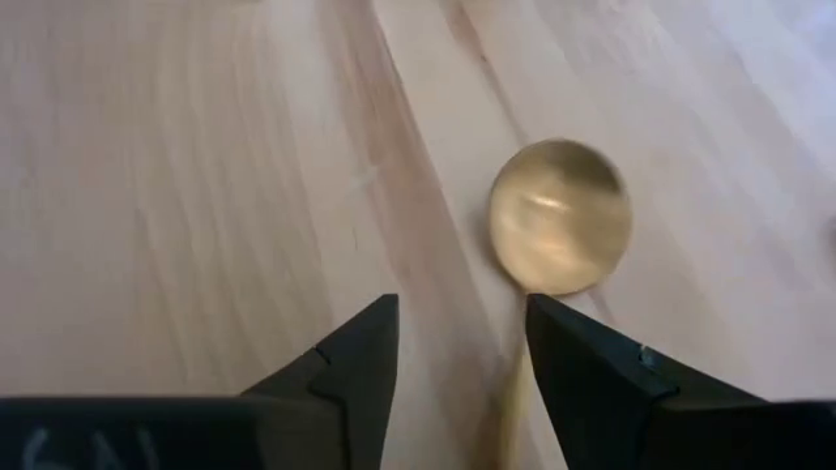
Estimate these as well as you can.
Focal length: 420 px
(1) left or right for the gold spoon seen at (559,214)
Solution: To bring the tool in line with the gold spoon seen at (559,214), nudge it right.
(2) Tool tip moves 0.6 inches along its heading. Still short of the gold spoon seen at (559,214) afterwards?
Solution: Yes.
